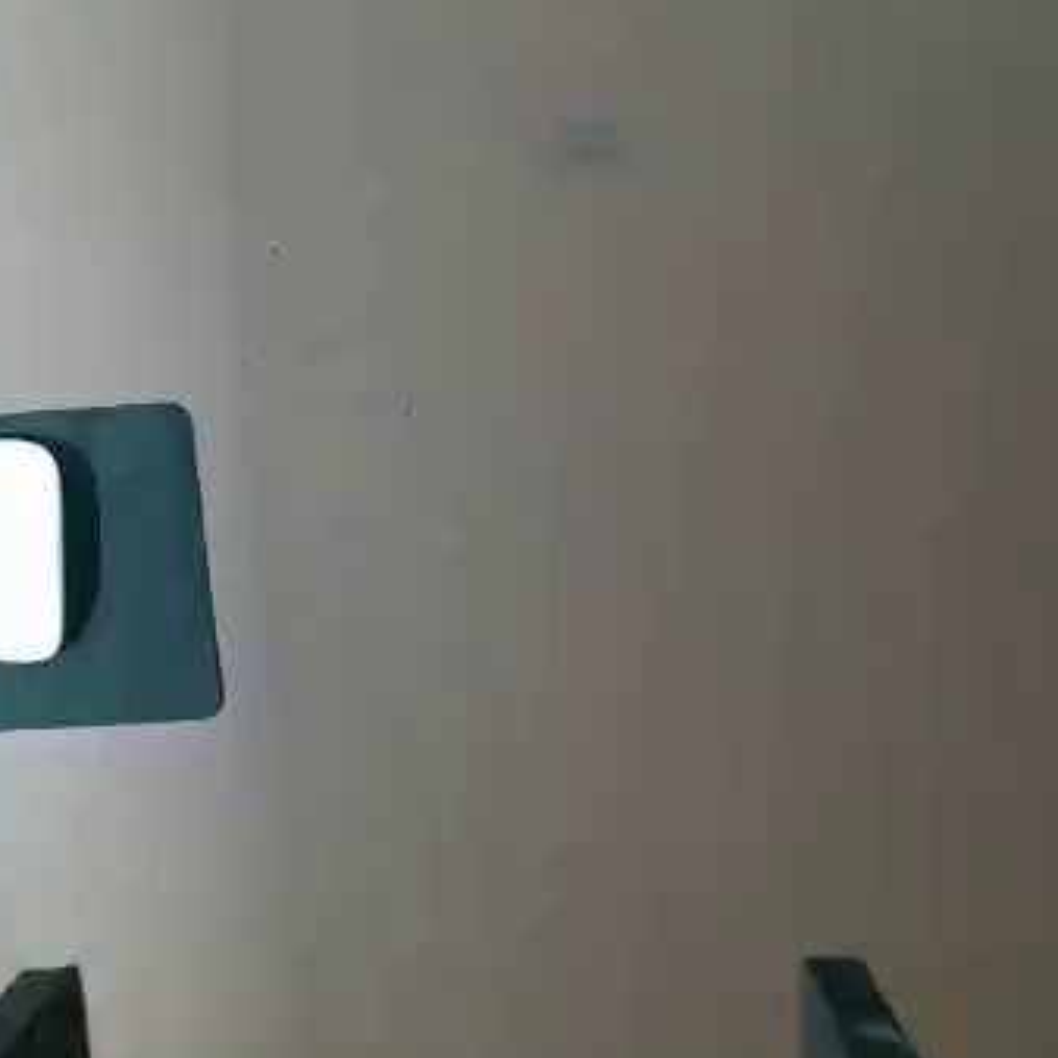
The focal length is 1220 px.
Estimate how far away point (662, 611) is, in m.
0.61
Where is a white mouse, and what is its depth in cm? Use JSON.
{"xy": [4, 486], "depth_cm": 59.3}
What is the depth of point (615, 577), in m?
0.61
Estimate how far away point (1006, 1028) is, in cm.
63.8
